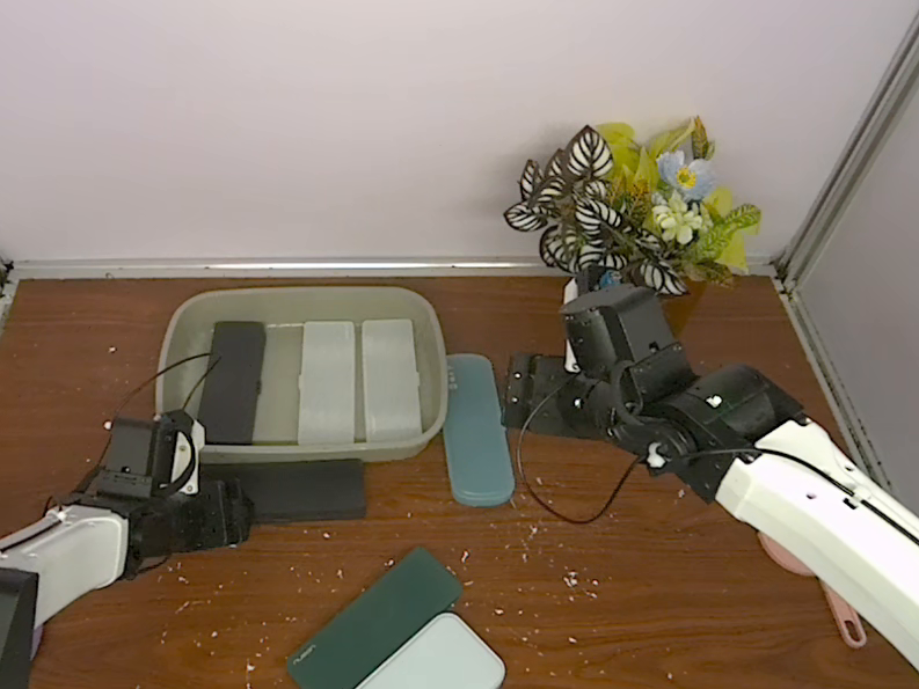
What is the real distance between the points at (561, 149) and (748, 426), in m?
0.534
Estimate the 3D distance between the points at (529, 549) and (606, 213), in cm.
38.4
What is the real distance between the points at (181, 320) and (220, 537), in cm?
35.5
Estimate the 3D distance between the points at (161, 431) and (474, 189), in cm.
58.5
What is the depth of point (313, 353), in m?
1.106
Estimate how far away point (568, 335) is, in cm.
61.3
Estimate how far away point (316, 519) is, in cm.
97.0
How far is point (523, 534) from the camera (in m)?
0.964
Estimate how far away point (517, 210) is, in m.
1.000
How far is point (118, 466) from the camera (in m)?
0.761
